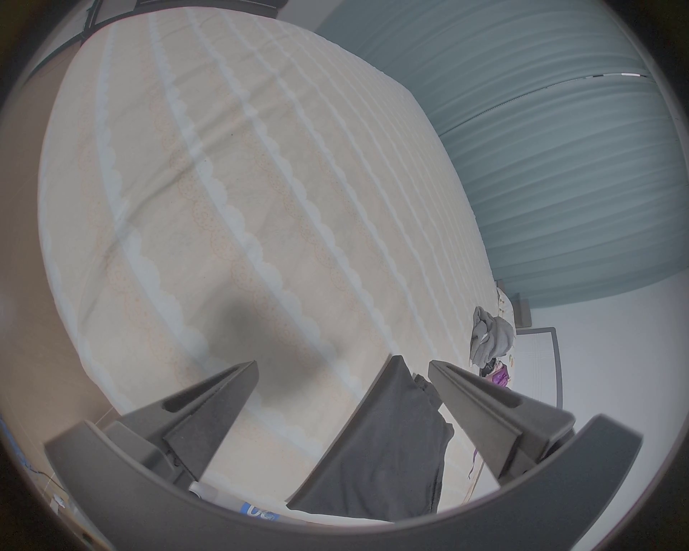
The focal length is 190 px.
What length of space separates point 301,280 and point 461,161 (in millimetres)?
1564

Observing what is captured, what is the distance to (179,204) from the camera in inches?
4.16

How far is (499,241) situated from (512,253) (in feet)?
0.534

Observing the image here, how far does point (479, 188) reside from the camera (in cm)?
113.0

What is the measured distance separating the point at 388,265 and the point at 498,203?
58.60 inches

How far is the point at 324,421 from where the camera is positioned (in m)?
0.150

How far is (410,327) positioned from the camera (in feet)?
0.876

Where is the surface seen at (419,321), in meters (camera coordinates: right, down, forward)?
(0.123, 0.076, 0.286)

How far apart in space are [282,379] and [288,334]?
0.038 metres

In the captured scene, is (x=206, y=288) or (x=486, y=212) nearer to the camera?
(x=206, y=288)

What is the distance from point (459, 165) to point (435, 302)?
1372 millimetres

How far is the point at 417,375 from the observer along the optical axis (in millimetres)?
251

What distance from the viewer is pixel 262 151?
0.157 metres

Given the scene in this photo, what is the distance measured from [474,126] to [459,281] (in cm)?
129.2

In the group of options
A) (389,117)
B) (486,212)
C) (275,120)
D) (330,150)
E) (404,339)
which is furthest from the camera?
(486,212)

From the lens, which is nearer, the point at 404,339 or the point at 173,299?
the point at 173,299

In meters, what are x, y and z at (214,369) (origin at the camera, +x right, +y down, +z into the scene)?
(-0.091, 0.066, 0.106)

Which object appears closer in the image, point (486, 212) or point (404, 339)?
point (404, 339)

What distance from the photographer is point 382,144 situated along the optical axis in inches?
12.76

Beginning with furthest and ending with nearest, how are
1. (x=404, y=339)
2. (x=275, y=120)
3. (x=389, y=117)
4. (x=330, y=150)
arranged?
(x=389, y=117)
(x=404, y=339)
(x=330, y=150)
(x=275, y=120)

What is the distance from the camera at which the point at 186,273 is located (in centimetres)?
10.6

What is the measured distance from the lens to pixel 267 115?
0.164 metres

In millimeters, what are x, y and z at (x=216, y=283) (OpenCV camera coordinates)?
(-92, 5, 119)
